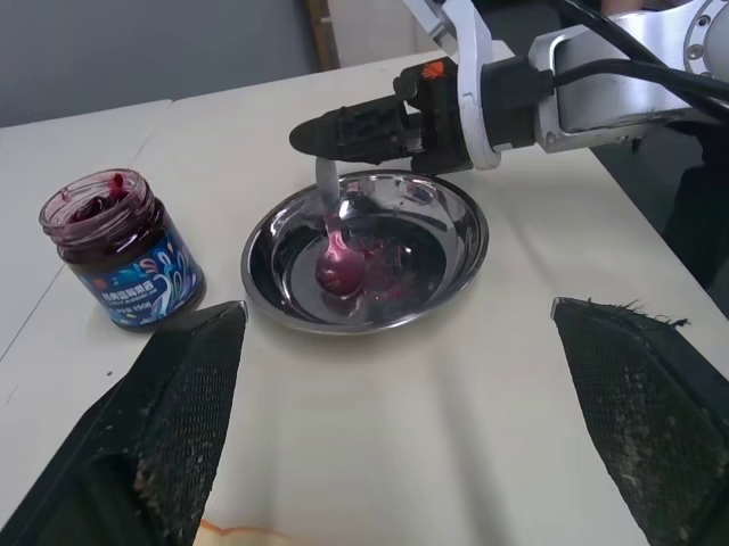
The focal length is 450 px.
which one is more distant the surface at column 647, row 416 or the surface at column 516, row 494 The surface at column 516, row 494
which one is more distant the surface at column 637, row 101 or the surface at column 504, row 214 The surface at column 504, row 214
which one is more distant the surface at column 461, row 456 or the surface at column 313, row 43 The surface at column 313, row 43
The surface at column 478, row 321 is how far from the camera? 9.2 inches
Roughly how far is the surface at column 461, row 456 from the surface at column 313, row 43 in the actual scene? 34.2 inches
